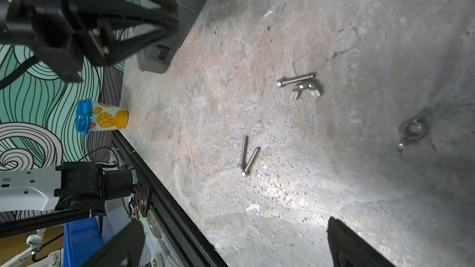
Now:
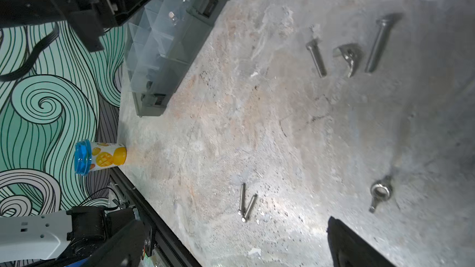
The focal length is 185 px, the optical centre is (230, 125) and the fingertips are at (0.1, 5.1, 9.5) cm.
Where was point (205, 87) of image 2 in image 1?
[212, 36]
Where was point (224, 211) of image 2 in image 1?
[223, 168]
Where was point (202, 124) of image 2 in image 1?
[206, 78]
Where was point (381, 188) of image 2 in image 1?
[414, 126]
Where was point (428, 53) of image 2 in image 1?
out of view
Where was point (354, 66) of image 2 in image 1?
out of view
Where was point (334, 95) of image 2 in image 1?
[363, 23]
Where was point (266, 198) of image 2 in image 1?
[270, 150]
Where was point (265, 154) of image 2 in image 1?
[273, 102]
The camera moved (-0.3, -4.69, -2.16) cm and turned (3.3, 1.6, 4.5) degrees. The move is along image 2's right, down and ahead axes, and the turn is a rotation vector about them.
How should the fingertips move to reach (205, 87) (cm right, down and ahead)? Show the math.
Same point in image 1: (212, 36)
Lens distortion: small, but non-square pixels can throw off triangulation
Depth by eye ≈ 30.6 cm
Right of the camera ≈ -4.1 cm
Down from the camera ≈ -5.8 cm
From the fingertips = (right, down, depth) − fingertips = (-4.1, -5.8, 30.6) − (0.1, 5.1, 9.5) = (-4.2, -10.9, 21.1) cm
Between the fingers? no
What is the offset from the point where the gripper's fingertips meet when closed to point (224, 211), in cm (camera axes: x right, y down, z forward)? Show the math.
Same point in image 1: (223, 168)
Lens distortion: small, but non-square pixels can throw off triangulation
Depth by eye ≈ 26.4 cm
Right of the camera ≈ -0.8 cm
Down from the camera ≈ 11.5 cm
From the fingertips = (right, down, depth) − fingertips = (-0.8, 11.5, 26.4) − (0.1, 5.1, 9.5) = (-0.9, 6.4, 16.9) cm
Between the fingers? no
